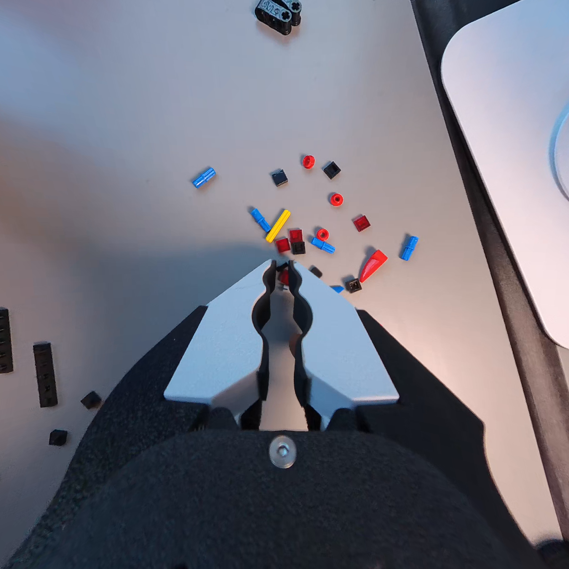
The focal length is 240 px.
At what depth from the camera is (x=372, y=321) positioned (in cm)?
8.9

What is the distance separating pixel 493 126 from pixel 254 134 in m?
0.153

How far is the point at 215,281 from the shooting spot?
0.510ft

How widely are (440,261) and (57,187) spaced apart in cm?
25.1

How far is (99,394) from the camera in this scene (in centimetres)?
15.5

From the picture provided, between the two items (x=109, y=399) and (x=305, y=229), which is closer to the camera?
(x=109, y=399)

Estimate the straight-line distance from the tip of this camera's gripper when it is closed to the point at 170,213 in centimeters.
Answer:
8.0

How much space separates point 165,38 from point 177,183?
0.090 m

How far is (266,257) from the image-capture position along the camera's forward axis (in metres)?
0.156

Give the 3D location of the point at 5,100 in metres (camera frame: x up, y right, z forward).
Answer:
(0.114, -0.173, 0.148)

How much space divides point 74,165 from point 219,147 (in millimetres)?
92

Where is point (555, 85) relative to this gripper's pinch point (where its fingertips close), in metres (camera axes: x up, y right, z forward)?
(0.113, 0.174, 0.000)

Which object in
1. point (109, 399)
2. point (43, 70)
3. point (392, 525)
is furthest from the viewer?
point (43, 70)

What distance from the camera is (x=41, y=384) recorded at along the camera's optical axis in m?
0.150

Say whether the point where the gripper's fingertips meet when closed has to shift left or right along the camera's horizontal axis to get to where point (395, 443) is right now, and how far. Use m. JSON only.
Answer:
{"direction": "right", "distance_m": 0.024}

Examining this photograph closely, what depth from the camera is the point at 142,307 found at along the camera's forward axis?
155 millimetres

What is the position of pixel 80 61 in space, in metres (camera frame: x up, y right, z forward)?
(0.139, -0.127, 0.149)

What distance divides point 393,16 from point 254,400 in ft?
0.773

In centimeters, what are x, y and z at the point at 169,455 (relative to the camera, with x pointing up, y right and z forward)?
(-3.5, -2.4, 4.9)

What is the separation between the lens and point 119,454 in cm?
5.2

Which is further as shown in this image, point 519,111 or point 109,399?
point 519,111

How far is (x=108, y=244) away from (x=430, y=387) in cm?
18.4

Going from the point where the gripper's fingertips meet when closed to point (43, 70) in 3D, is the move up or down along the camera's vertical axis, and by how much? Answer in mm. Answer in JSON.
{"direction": "up", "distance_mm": 119}

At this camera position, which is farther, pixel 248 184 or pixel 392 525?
pixel 248 184

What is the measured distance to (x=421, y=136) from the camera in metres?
0.156

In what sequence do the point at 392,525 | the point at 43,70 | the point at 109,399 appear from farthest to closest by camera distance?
the point at 43,70, the point at 109,399, the point at 392,525

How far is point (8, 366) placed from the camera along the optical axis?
0.151 m
